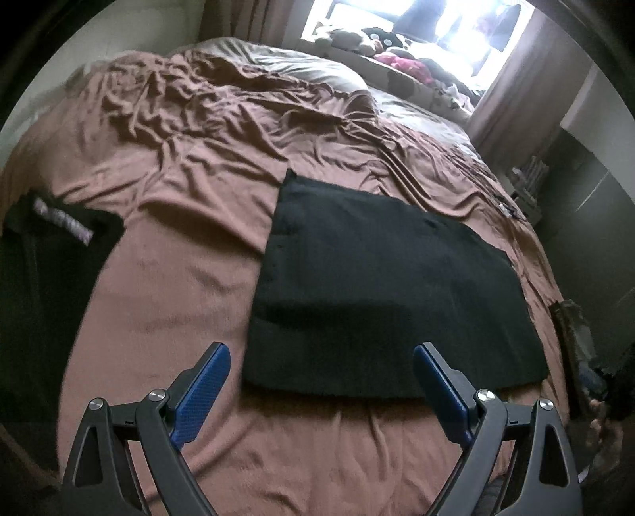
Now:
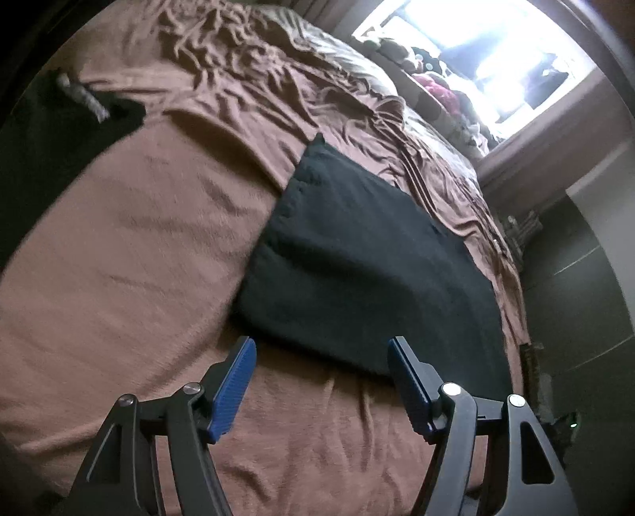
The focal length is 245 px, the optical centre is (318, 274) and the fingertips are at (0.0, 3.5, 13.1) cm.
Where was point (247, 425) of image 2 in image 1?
[273, 461]
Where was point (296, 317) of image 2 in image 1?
[296, 371]
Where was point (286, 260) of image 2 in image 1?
[277, 325]
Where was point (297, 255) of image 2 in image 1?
[285, 318]
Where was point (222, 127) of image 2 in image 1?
[193, 207]
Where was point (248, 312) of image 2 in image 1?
[254, 379]
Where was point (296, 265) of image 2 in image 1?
[287, 327]
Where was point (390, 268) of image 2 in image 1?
[382, 294]
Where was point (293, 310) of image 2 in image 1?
[291, 366]
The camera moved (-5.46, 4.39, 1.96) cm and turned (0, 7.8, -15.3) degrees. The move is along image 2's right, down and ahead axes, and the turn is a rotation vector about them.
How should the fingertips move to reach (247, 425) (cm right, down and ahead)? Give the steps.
Same point in image 1: (273, 461)
Lens distortion: too large to triangulate
Depth by eye ≈ 13.6 cm
Right of the camera ≈ -4.8 cm
Down from the camera ≈ 10.1 cm
Offset = (right, down, depth) - fingertips = (-4.8, 10.1, 13.6) - (0.0, 3.5, 13.1) = (-4.8, 6.6, 0.5) cm
Is that point where the fingertips would close? no
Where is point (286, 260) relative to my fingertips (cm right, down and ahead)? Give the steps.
Same point in image 1: (277, 325)
Lens distortion: small
With the camera's turn undone = (277, 325) rotated by (0, -7.8, 15.3) degrees = (229, 309)
Parallax in x = 229 - 286 = -57 px
Pixels from centre = 229 - 318 = -89 px
Depth = (focal length * move right - pixels from centre * move ahead) / parallax = (245 * (-5.46) - (-89) * 1.96) / (-57) = (-1337.7 - (-174.44)) / (-57) = -1163.26 / (-57) = 20.4 cm
Right of the camera = (x - centre x) * depth / focal length = (286 - 318) * 20.4 / 245 = -2.7 cm
Down from the camera = (y - centre y) * depth / focal length = (260 - 274) * 20.4 / 245 = -1.2 cm
Offset = (right, down, depth) - fingertips = (-2.7, -1.2, 20.4) - (0.0, 3.5, 13.1) = (-2.7, -4.7, 7.3) cm
Is that point where the fingertips would close? no
